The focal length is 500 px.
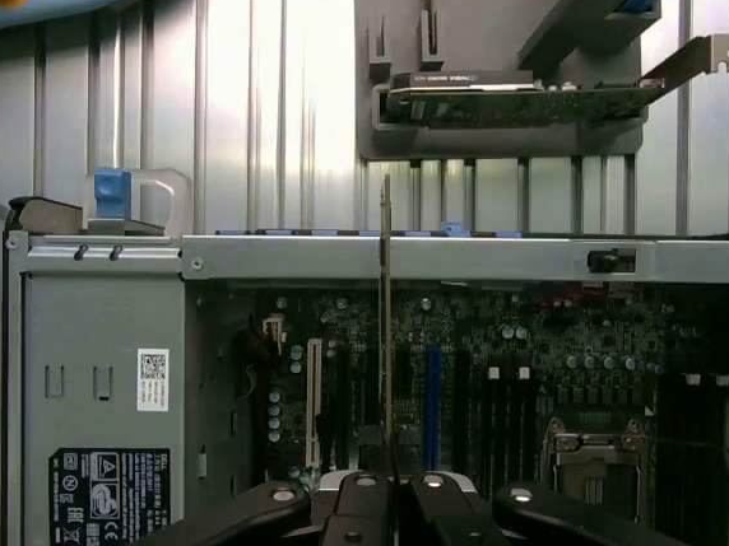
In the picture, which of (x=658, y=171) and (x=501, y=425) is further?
(x=658, y=171)

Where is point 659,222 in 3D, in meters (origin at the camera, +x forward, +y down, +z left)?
(0.373, -0.038, -0.219)

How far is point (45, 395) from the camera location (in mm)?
202

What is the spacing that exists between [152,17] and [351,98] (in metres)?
0.160

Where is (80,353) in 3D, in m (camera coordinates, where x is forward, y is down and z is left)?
(0.202, 0.033, 0.116)

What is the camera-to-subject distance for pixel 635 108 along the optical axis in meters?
0.315

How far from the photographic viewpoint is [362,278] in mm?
200

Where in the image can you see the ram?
[385, 321]

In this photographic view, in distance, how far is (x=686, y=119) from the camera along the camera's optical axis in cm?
37.4

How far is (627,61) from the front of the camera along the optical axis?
366 mm

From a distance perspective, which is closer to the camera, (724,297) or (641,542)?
(641,542)

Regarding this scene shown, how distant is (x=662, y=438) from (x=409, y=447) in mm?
299

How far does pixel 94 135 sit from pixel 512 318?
0.331 m

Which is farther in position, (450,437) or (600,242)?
(450,437)

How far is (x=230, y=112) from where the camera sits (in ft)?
1.204

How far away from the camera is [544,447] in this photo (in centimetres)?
35.0

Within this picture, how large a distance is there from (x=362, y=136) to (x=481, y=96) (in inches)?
3.97

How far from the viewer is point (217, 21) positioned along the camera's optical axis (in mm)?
367
